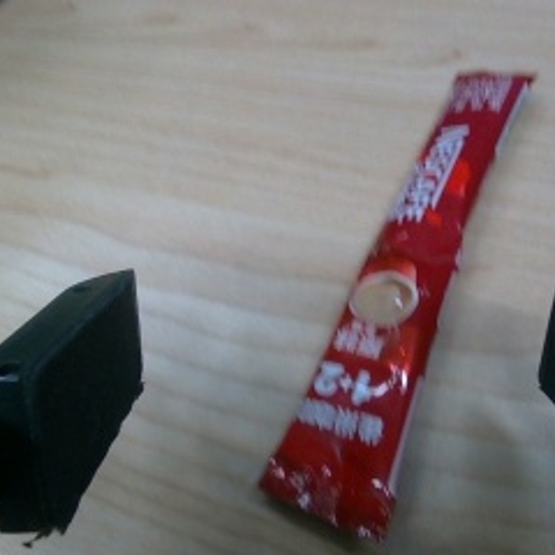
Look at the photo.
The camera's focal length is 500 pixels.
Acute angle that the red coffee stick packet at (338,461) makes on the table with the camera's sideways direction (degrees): 65
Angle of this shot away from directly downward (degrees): 34
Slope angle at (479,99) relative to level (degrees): 11
